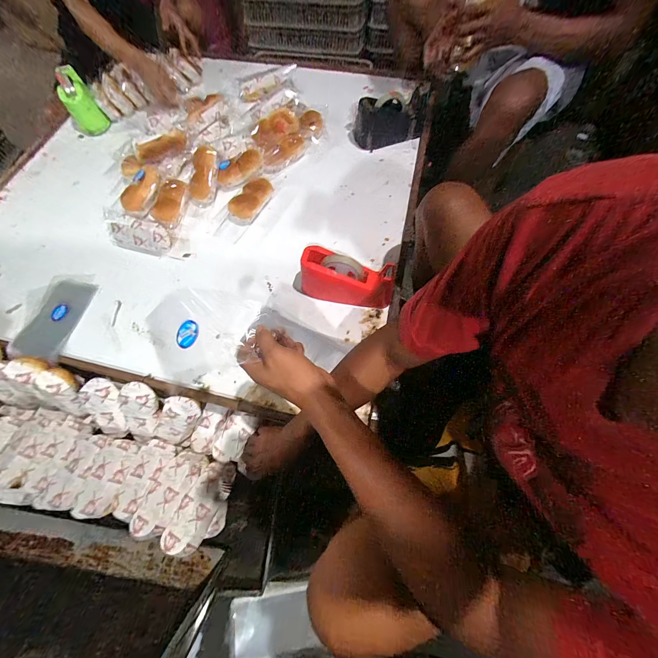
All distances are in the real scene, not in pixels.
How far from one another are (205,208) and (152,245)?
175mm

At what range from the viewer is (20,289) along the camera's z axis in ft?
2.363

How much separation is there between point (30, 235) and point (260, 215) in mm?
670

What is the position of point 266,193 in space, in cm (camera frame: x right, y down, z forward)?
(-17.7, -38.3, 79.1)

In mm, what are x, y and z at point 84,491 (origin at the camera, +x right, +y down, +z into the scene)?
(-475, 316, 546)

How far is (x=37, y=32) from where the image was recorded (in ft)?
4.007

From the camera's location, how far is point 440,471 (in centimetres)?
43.6

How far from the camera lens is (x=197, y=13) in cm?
103.2

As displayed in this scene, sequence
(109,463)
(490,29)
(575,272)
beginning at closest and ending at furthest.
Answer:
(575,272), (109,463), (490,29)

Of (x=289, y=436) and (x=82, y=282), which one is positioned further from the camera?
(x=82, y=282)

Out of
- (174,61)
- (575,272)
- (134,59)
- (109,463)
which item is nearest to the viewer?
(575,272)

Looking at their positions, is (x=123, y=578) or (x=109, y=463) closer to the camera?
(x=123, y=578)

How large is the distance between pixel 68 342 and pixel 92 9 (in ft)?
3.359

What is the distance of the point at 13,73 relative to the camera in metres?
1.203

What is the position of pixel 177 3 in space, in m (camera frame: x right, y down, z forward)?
(-0.541, -1.164, 1.004)

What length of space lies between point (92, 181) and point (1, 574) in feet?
3.128

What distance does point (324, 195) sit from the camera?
2.735 feet

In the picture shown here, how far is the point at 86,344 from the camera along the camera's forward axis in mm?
634

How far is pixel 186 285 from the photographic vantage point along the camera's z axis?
699 millimetres

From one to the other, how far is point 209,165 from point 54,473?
2.626 feet

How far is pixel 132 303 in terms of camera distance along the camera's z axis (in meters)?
0.680

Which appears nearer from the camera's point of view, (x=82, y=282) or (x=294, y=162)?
(x=82, y=282)

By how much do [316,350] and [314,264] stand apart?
17.7 centimetres
